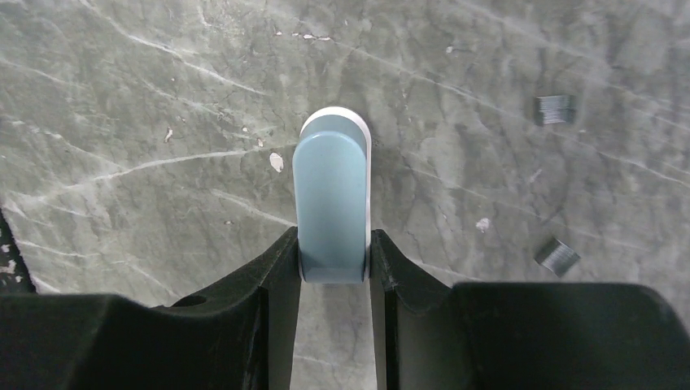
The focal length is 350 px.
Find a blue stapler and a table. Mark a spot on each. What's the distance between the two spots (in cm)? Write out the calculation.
Blue stapler: pixel (329, 191), depth ≈ 10.5 cm
Table: pixel (122, 97), depth ≈ 14.4 cm
Offset in the image plane ≈ 9.6 cm
Depth offset = 14.4 - 10.5 = 3.9 cm
Straight-line distance = sqrt(offset in the image plane^2 + depth offset^2) = sqrt(9.6^2 + 3.9^2) = 10.4 cm
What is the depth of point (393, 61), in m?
0.135
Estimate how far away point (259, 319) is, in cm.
8.1
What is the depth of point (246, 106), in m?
0.143
